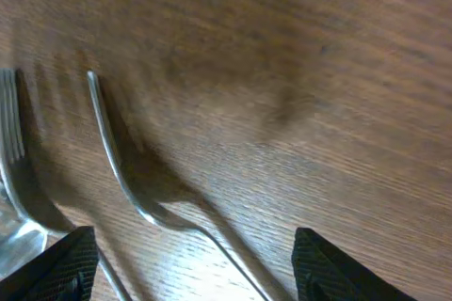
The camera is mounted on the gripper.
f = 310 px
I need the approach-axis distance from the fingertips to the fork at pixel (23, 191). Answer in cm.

3.4 cm

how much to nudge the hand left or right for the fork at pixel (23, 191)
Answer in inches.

2.8 in to the left

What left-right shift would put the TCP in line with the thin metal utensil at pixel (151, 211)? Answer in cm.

1.7 cm to the left

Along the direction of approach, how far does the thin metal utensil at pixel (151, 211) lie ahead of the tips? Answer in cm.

3.3 cm

